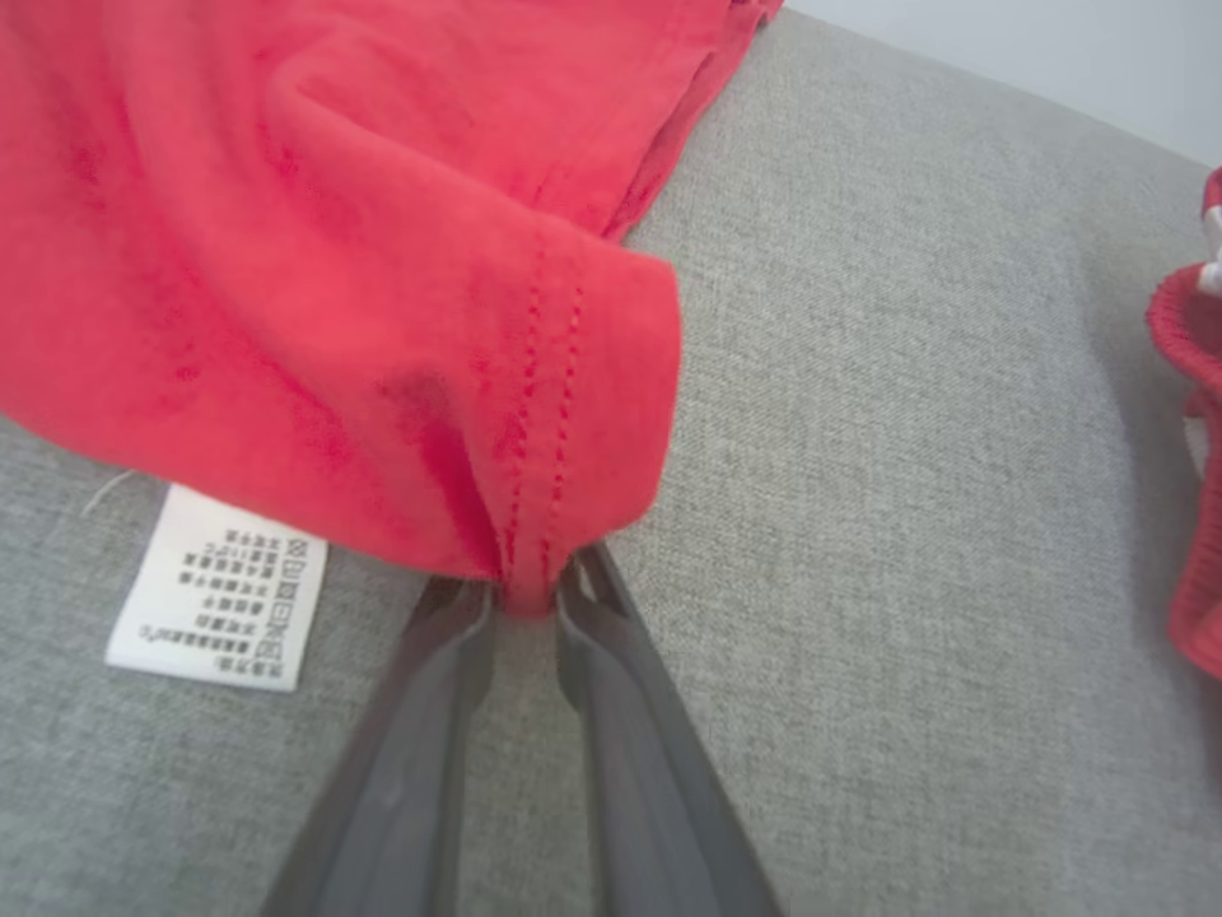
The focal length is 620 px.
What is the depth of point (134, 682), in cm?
8.6
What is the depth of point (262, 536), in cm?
9.7
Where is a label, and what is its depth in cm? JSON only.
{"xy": [218, 590], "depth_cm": 9.3}
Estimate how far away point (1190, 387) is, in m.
0.153
